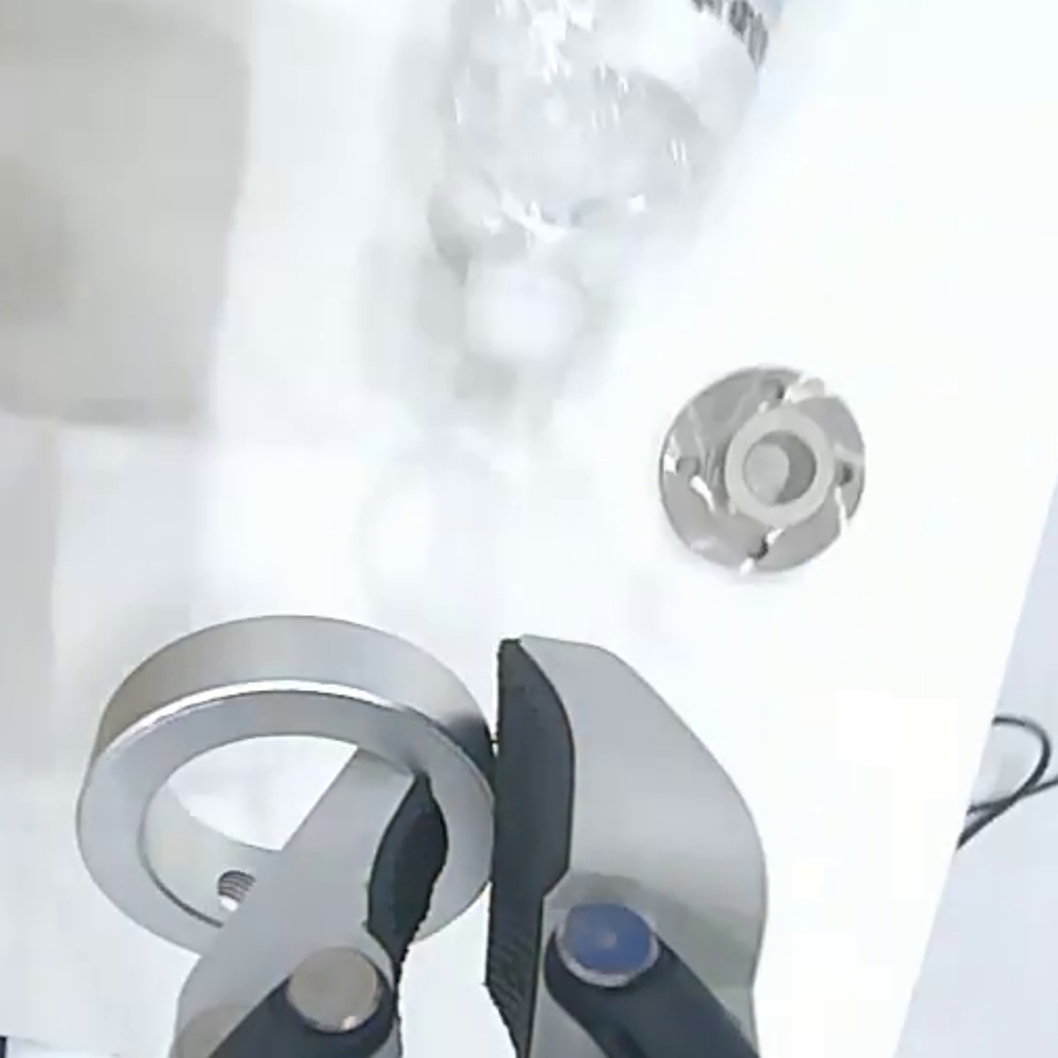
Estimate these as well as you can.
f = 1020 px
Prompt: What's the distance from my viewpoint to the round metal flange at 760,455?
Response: 11.3 in, roughly.

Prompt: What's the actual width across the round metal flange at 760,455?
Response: Maybe 2.3 in.

